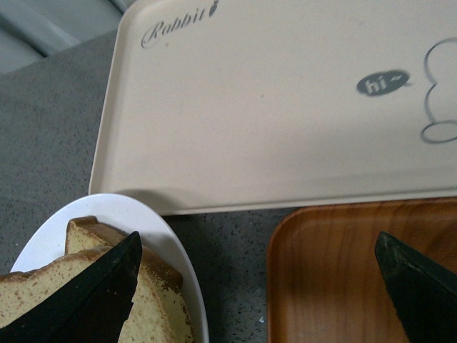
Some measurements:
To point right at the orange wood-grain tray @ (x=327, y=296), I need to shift 0.051 metres to the right and 0.079 metres down.
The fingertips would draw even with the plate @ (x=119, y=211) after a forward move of 0.104 metres.
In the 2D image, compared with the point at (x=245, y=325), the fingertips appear higher.
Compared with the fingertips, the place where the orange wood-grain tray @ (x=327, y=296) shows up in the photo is lower.
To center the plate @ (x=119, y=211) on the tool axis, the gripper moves 0.095 metres to the left and 0.067 metres down.
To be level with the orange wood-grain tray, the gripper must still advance 0.035 metres.
